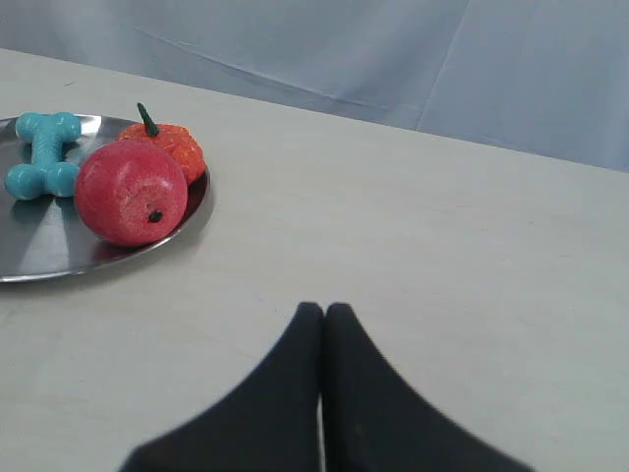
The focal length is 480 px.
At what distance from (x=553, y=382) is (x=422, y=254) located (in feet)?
0.48

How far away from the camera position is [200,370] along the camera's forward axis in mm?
310

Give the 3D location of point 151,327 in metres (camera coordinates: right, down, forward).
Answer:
(-0.110, 0.076, 0.332)

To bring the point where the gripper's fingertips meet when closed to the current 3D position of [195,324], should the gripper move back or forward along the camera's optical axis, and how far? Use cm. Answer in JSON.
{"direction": "forward", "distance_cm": 21.9}

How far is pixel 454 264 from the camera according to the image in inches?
17.20

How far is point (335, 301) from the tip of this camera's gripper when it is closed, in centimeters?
25.9

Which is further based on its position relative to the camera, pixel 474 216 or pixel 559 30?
pixel 559 30

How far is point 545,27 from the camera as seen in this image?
0.86 meters

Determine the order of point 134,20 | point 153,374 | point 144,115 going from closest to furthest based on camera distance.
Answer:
point 153,374 < point 144,115 < point 134,20

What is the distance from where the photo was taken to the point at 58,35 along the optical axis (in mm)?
1039

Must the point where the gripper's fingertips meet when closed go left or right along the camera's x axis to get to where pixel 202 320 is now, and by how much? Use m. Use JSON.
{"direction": "left", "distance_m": 0.080}

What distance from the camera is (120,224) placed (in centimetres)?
35.2

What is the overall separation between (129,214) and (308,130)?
31.7 centimetres

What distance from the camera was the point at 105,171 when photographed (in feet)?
1.15

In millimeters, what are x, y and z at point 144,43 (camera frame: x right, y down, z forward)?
(-364, -372, 1052)

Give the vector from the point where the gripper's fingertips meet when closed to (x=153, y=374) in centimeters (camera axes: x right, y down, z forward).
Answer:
(-10.1, 6.4, 18.3)

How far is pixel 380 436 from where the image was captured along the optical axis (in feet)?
0.21

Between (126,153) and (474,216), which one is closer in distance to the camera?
(126,153)

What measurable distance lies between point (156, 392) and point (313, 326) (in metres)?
0.23

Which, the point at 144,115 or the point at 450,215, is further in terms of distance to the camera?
the point at 450,215

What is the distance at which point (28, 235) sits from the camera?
0.38 m

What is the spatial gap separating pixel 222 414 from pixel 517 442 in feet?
0.97

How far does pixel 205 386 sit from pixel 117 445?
0.06 meters

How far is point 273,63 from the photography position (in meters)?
1.06

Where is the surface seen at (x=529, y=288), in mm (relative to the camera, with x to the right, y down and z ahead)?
(187, 63, 424)

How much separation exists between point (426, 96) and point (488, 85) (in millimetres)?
128

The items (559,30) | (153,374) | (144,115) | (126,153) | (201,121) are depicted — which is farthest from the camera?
(559,30)
